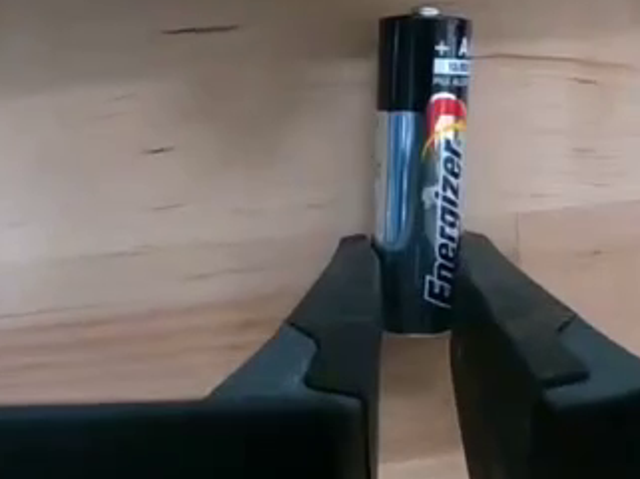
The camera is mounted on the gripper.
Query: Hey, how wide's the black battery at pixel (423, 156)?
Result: 0.012 meters
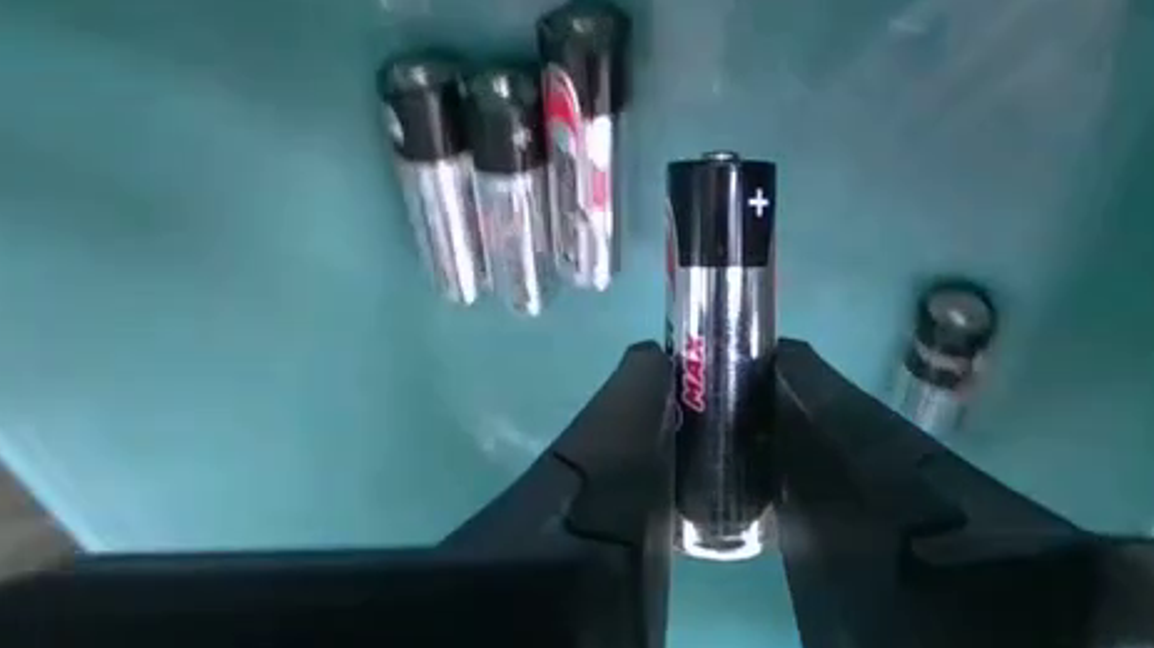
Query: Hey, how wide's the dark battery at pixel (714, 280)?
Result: 0.012 meters
